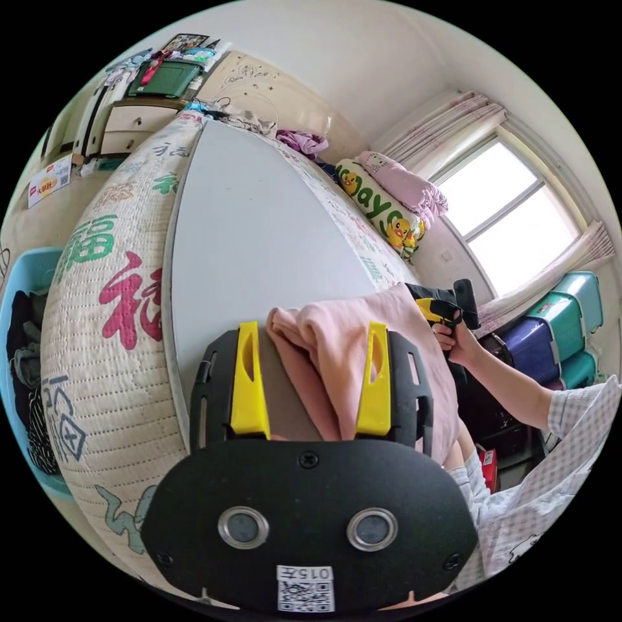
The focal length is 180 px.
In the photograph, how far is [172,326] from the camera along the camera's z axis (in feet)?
0.439

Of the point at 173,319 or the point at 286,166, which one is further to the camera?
the point at 286,166

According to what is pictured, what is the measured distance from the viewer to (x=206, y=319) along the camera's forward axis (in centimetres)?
15.5

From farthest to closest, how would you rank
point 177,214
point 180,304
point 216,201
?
1. point 216,201
2. point 177,214
3. point 180,304

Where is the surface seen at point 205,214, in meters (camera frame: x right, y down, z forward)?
(-0.157, -0.149, 0.212)

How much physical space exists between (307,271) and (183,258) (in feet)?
0.626

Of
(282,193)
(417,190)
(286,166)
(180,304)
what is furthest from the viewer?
(417,190)

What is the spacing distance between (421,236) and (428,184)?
20.55 inches

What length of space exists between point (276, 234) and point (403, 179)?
1.302 m

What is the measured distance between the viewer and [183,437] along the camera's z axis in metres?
0.101

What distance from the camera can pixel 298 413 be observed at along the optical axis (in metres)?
0.159

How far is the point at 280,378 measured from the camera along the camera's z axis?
0.167m

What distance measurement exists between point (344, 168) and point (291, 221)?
1490 mm

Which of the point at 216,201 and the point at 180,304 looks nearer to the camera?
the point at 180,304

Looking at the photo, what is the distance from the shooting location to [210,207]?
0.225 m

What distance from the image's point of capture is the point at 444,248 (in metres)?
1.413

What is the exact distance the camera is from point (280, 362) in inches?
6.91

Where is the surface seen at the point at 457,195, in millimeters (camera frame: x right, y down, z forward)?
(1579, -1343, 1348)

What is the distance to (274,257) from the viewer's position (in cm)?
26.3

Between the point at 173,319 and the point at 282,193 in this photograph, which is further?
the point at 282,193

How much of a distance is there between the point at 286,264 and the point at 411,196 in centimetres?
126.2

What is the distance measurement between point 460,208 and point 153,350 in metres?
2.437

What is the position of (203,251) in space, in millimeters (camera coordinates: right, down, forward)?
(-131, -78, 185)
